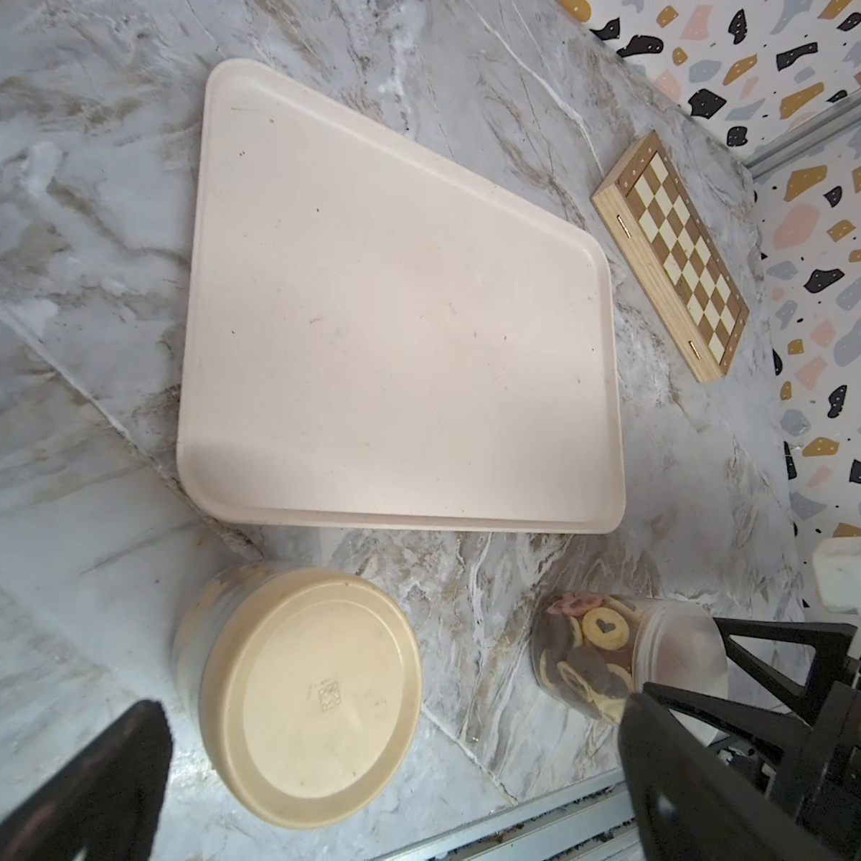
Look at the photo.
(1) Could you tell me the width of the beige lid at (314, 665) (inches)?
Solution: 3.2 inches
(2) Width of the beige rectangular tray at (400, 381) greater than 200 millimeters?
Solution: yes
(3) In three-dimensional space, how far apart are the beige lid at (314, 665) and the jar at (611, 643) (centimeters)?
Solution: 22.8 centimeters
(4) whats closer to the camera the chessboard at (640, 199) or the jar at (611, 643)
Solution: the jar
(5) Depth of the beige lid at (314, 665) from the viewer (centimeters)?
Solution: 16.8 centimeters
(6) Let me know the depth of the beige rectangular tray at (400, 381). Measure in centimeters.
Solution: 33.4 centimeters
